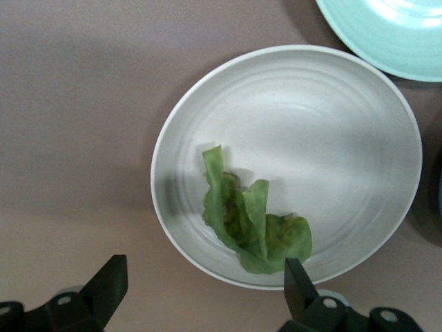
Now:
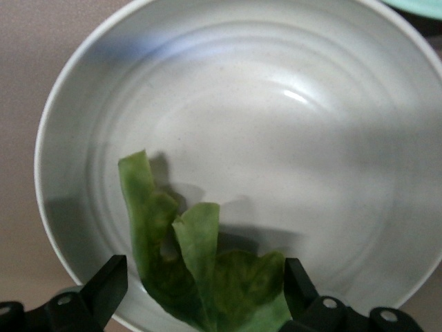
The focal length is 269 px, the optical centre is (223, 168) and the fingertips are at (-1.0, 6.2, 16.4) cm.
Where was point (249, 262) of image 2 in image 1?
[281, 222]
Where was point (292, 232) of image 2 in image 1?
[309, 203]
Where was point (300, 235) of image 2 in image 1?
[315, 205]
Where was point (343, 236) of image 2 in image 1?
[342, 206]
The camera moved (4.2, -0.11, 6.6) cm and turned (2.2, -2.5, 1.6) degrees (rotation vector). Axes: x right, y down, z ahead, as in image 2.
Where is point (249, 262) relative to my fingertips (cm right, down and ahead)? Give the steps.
In image 1: (281, 222)
Lens distortion: small
With the camera's turn undone = (281, 222) rotated by (-2.2, 2.5, -1.6) degrees = (296, 232)
Parallax in x = 296 - 249 = 47 px
Pixels from centre = 296 - 223 = 73 px
Depth = (focal length × move right - pixels from centre × move ahead) / parallax = (269 × 4.2 - 73 × 6.6) / 47 = (1129.8 - 481.8) / 47 = 648 / 47 = 13.8 cm
Right of the camera = (x - centre x) × depth / focal length = (249 - 223) × 13.8 / 269 = 1.3 cm
Down from the camera = (y - centre y) × depth / focal length = (262 - 168) × 13.8 / 269 = 4.8 cm
Offset = (right, down, depth) - fingertips = (1.3, 4.8, 13.8) - (-1.0, 6.2, 16.4) = (2.3, -1.4, -2.6) cm
Between the fingers? maybe
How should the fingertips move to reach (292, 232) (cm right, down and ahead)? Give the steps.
In image 1: (309, 203)
Lens distortion: small
With the camera's turn undone = (309, 203) rotated by (-2.2, 2.5, -1.6) degrees = (324, 212)
Parallax in x = 324 - 292 = 32 px
Pixels from centre = 324 - 223 = 101 px
Depth = (focal length × move right - pixels from centre × move ahead) / parallax = (269 × 4.2 - 101 × 6.6) / 32 = (1129.8 - 666.6) / 32 = 463.2 / 32 = 14.5 cm
Right of the camera = (x - centre x) × depth / focal length = (292 - 223) × 14.5 / 269 = 3.7 cm
Down from the camera = (y - centre y) × depth / focal length = (232 - 168) × 14.5 / 269 = 3.4 cm
Offset = (right, down, depth) - fingertips = (3.7, 3.4, 14.5) - (-1.0, 6.2, 16.4) = (4.7, -2.8, -1.9) cm
Between the fingers? no
